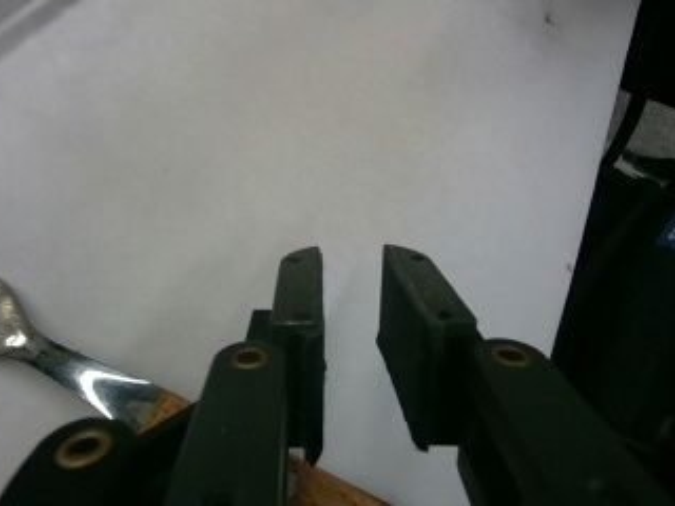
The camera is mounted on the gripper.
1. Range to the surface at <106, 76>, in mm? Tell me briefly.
Around 162 millimeters.
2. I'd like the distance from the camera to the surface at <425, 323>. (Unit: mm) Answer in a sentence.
The surface at <425, 323> sits about 76 millimeters away.
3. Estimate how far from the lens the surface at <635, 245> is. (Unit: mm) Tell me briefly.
About 240 millimeters.
